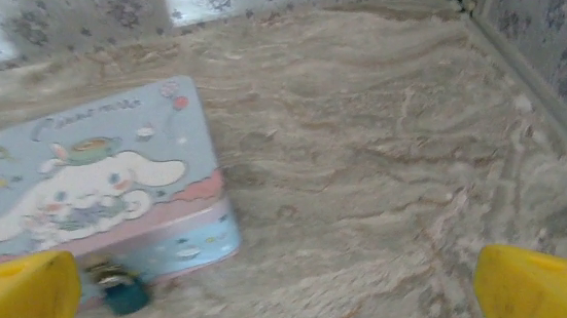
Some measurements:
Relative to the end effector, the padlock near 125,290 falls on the left.
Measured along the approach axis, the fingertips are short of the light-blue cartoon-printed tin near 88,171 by 157mm.
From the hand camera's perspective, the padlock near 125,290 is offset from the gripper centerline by 141mm down.
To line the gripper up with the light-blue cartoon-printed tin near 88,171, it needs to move 124mm left.
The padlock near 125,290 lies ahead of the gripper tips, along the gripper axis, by 117mm.
